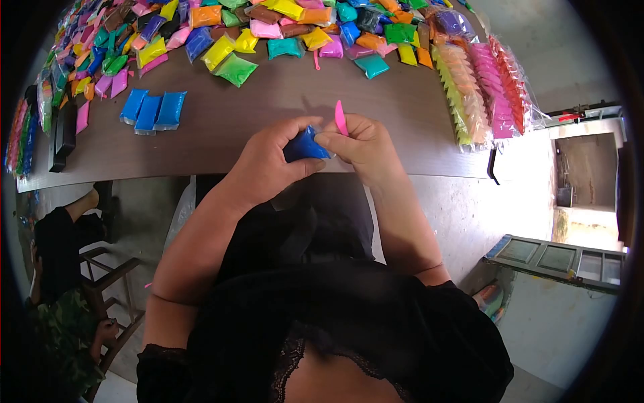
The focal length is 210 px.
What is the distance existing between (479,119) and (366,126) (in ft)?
1.089

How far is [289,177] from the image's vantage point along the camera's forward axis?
239mm

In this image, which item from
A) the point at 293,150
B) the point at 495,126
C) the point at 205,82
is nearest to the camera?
the point at 293,150

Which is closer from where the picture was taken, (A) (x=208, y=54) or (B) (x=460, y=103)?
(A) (x=208, y=54)

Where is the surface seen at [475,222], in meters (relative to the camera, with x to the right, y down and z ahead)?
(1.290, 0.223, 1.328)

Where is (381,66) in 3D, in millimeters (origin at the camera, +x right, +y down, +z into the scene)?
(128, -263, 351)

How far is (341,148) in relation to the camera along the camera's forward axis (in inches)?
9.26

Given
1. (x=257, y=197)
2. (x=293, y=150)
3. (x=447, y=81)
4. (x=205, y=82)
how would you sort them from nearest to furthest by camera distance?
(x=257, y=197)
(x=293, y=150)
(x=205, y=82)
(x=447, y=81)

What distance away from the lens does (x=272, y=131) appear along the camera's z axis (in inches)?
8.67

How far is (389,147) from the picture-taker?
9.49 inches

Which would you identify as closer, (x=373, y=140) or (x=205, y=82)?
(x=373, y=140)

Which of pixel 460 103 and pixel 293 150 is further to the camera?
pixel 460 103

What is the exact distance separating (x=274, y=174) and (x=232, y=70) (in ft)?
0.731

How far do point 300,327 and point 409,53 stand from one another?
1.787 feet

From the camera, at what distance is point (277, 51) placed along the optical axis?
299 mm

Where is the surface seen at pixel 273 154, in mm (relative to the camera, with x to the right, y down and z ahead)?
(-50, -44, 220)

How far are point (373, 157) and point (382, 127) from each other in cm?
4.3

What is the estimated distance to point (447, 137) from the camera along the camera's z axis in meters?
0.410

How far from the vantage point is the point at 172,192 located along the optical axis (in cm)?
83.2

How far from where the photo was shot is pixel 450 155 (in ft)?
1.350

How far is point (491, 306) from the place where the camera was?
1185 millimetres

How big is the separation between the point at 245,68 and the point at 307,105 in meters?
0.130

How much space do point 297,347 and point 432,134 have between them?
455 mm
